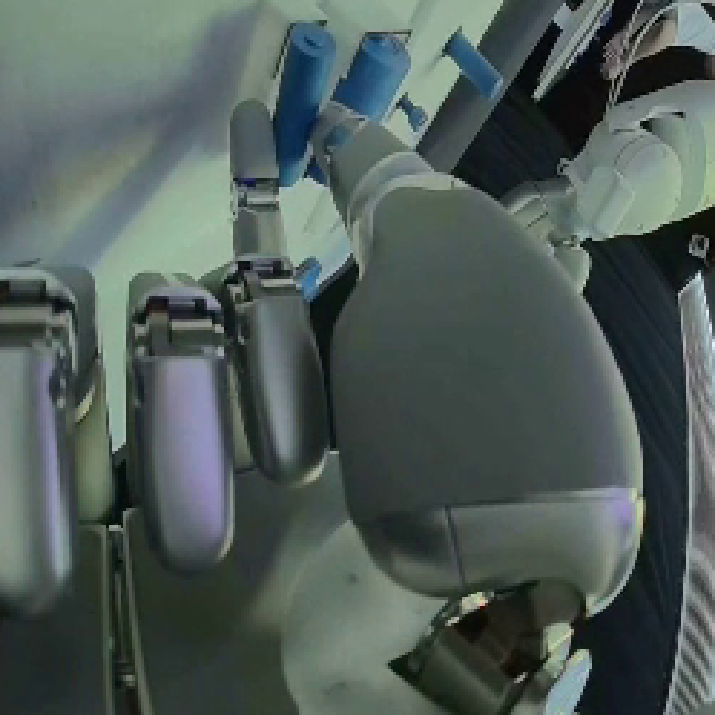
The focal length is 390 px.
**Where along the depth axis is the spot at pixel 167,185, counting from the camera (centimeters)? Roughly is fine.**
~13 cm

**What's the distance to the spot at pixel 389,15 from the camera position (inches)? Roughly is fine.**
~5 in

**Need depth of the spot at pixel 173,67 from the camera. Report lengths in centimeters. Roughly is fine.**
~9 cm

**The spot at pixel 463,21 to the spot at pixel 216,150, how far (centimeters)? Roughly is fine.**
~20 cm

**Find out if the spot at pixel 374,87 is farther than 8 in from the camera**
no

